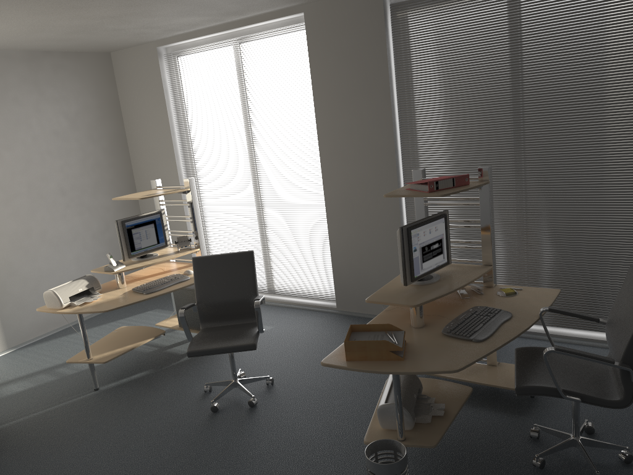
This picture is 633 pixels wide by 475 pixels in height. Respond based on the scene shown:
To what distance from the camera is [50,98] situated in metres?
5.94

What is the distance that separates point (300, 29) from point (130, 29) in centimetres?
163

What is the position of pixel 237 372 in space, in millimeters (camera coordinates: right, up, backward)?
(-666, -1132, -4593)

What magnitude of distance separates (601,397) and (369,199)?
280 cm

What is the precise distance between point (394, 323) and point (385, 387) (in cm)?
39

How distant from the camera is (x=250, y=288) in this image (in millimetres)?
4244

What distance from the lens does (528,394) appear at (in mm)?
2854

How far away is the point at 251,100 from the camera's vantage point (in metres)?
5.65

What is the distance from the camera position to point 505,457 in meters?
3.15

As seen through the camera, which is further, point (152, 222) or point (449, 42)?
point (152, 222)

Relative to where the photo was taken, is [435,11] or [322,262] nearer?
[435,11]

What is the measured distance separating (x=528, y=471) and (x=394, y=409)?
2.67 feet

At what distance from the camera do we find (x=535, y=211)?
174 inches

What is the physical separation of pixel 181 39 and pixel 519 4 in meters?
3.48

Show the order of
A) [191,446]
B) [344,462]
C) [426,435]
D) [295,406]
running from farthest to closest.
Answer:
[295,406]
[191,446]
[344,462]
[426,435]

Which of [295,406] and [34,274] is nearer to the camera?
[295,406]

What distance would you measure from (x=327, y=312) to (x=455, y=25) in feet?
9.78

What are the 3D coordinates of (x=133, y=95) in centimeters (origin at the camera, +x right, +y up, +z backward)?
(-218, 169, -651)

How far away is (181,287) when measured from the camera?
464cm

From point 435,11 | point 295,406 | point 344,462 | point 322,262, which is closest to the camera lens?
point 344,462

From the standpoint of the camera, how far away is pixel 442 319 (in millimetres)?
3344

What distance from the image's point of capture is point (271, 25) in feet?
17.7

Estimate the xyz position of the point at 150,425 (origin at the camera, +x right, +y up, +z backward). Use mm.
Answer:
(-1191, -1346, -3933)
